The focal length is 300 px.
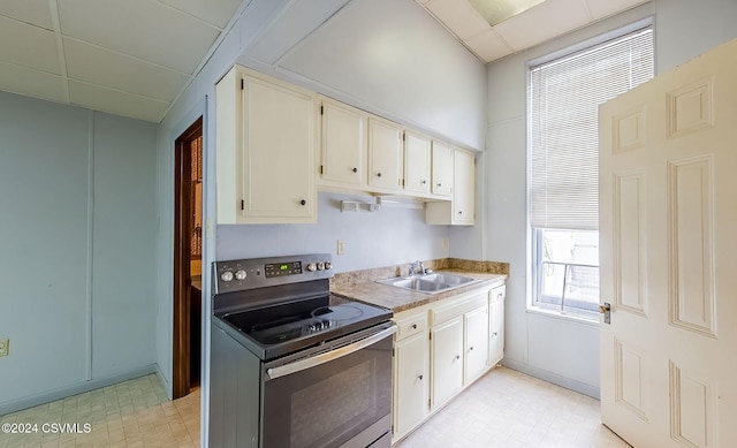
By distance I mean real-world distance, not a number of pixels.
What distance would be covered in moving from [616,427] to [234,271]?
2.69 metres

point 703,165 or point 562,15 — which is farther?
point 562,15

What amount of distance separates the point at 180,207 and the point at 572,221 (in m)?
3.36

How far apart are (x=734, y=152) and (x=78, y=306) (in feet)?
14.5

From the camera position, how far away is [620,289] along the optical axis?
1.96 m

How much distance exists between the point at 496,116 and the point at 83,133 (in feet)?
12.6

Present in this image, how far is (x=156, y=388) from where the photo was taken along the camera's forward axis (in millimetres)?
2643

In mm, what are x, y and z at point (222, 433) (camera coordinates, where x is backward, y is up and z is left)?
(-1497, -1042, 725)

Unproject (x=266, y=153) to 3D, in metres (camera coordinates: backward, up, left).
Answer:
(-1.59, 0.37, 0.54)

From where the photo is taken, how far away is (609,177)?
2043 millimetres

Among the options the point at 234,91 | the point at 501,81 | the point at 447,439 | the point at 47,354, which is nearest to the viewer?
the point at 234,91

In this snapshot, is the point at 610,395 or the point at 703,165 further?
the point at 610,395

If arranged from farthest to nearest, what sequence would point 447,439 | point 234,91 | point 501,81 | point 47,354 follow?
point 501,81
point 47,354
point 447,439
point 234,91

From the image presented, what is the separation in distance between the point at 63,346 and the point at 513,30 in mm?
4679

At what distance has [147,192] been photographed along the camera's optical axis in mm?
2922

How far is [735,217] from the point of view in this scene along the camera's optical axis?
54.5 inches

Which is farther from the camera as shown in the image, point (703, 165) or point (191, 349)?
point (191, 349)

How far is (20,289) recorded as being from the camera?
2.33 meters

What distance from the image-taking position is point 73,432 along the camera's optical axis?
81.0 inches

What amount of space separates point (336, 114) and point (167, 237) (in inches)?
74.6

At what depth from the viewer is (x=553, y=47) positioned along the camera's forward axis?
9.12ft

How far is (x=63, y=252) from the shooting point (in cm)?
250

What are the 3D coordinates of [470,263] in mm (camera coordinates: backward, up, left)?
(-3275, -426, -1109)
